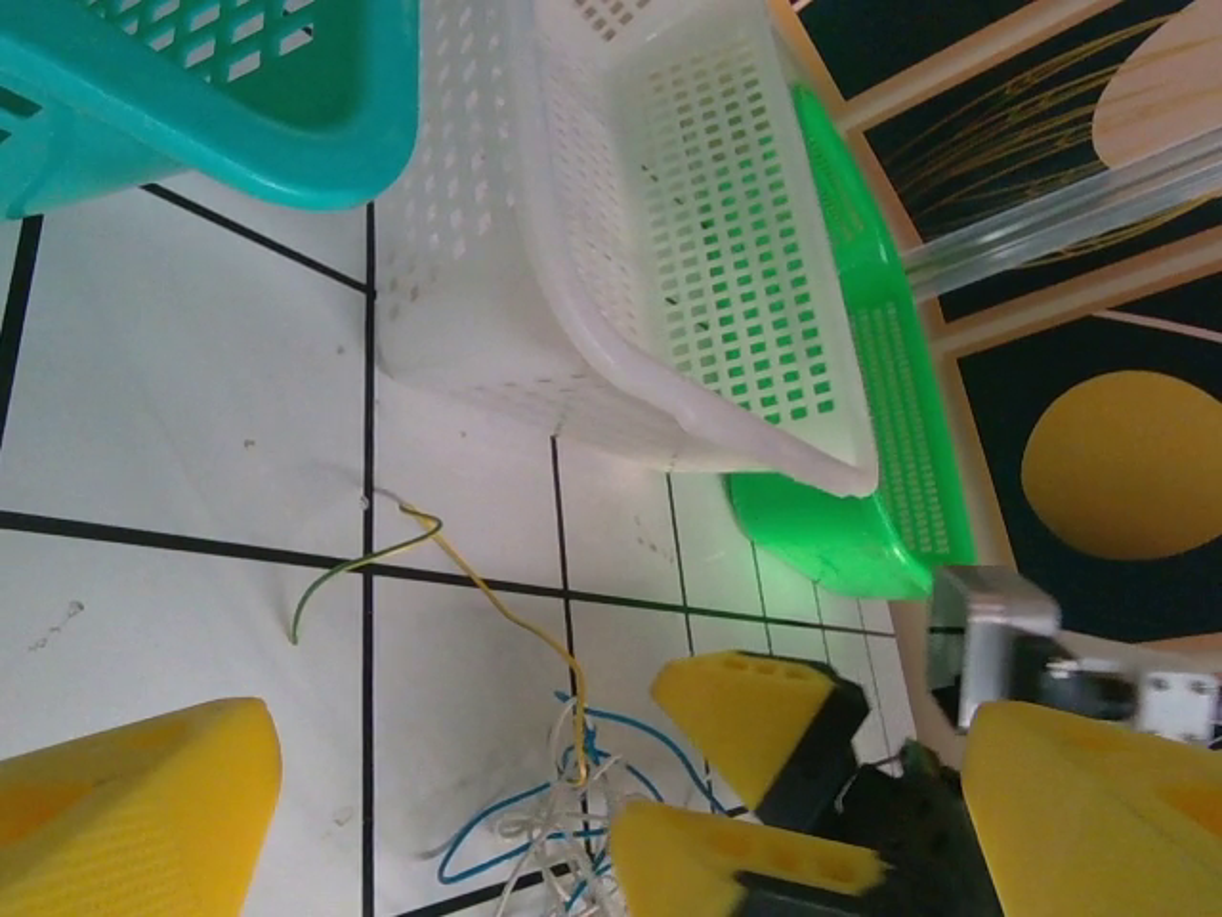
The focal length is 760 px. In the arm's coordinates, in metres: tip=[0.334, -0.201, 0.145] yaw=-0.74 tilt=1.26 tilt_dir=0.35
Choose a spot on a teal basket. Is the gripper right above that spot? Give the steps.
Teal basket: at (277, 96)
Where the gripper would land: (93, 808)
Error right in the picture ≈ -0.047 m, ignoring height (the point only appears right of the landing spot because of the viewpoint)
Error up in the picture ≈ 0.114 m
Picture right, in the arm's axes = (cos(yaw), sin(yaw)) = (cos(-0.74), sin(-0.74)) = (0.738, -0.674)
Picture up, in the arm's axes = (-sin(yaw), cos(yaw)) = (0.674, 0.738)
Move = error right · picture right + error up · picture up = -0.047 · (0.738, -0.674) + 0.114 · (0.674, 0.738) = (0.042, 0.116) m
Goal = tip + move = (0.334, -0.201) + (0.042, 0.116) = (0.376, -0.085) m
Distance to move = √(0.042² + 0.116²) = 0.123 m
Lined up (within 0.02 m)? 0.123 ≥ 0.02, so no
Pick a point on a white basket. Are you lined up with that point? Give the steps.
White basket: at (608, 272)
Where the gripper would land: (93, 808)
Error right in the picture ≈ 0.163 m
Error up in the picture ≈ 0.283 m
Picture right, in the arm's axes = (cos(yaw), sin(yaw)) = (cos(-0.74), sin(-0.74)) = (0.738, -0.674)
Picture up, in the arm's axes = (-sin(yaw), cos(yaw)) = (0.674, 0.738)
Move = error right · picture right + error up · picture up = 0.163 · (0.738, -0.674) + 0.283 · (0.674, 0.738) = (0.311, 0.099) m
Goal = tip + move = (0.334, -0.201) + (0.311, 0.099) = (0.645, -0.102) m
Distance to move = √(0.311² + 0.099²) = 0.326 m
Lined up (within 0.02 m)? 0.326 ≥ 0.02, so no
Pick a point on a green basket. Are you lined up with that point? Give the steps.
Green basket: at (875, 545)
Where the gripper would land: (93, 808)
Error right in the picture ≈ 0.304 m
Error up in the picture ≈ 0.153 m
Picture right, in the arm's axes = (cos(yaw), sin(yaw)) = (cos(-0.74), sin(-0.74)) = (0.738, -0.674)
Picture up, in the arm's axes = (-sin(yaw), cos(yaw)) = (0.674, 0.738)
Move = error right · picture right + error up · picture up = 0.304 · (0.738, -0.674) + 0.153 · (0.674, 0.738) = (0.327, -0.092) m
Goal = tip + move = (0.334, -0.201) + (0.327, -0.092) = (0.661, -0.293) m
Distance to move = √(0.327² + (-0.092)²) = 0.340 m
Lined up (within 0.02 m)? 0.340 ≥ 0.02, so no
